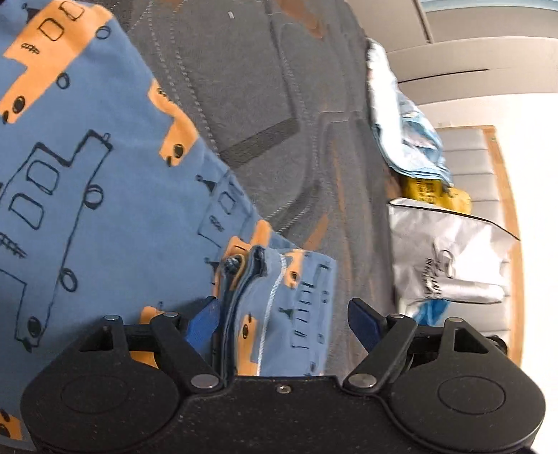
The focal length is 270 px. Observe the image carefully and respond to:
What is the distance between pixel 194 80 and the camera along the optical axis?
0.548 feet

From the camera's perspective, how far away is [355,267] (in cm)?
39.5

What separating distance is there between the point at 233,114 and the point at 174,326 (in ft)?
0.546

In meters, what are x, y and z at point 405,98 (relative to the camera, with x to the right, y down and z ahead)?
(0.459, -0.479, 0.830)

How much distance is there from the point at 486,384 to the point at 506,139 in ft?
6.771

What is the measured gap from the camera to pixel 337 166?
37.6 cm

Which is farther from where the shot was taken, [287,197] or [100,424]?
[287,197]

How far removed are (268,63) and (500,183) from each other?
145.3cm

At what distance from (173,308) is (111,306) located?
38 mm

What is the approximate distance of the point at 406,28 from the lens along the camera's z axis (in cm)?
116.3

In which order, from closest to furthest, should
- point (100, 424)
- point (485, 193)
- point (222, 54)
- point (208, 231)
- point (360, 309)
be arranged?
point (100, 424)
point (360, 309)
point (208, 231)
point (222, 54)
point (485, 193)

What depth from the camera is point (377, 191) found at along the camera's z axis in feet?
1.849

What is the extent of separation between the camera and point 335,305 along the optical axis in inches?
12.71

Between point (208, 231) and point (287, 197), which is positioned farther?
point (287, 197)

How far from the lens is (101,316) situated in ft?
0.333

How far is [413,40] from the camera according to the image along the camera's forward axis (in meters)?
1.236

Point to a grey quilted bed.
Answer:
[263, 99]

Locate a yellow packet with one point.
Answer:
(425, 192)

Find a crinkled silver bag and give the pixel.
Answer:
(450,250)

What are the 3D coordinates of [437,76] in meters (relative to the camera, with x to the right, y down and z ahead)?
(1.106, -1.076, 1.439)
